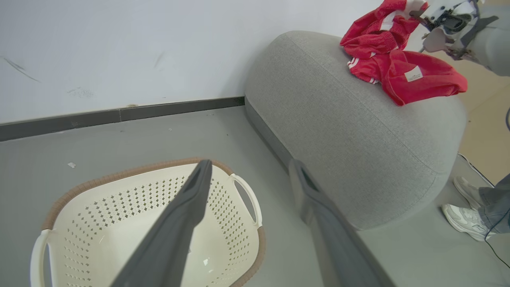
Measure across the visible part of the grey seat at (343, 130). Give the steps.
True size ≈ 53.8 cm
Edge pixels: (247, 82), (445, 182)
Size in the image = √((445 - 247)² + (182 - 82)²) = 222 px
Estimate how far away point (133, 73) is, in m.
0.455
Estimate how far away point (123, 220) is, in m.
0.372
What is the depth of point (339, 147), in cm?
42.9
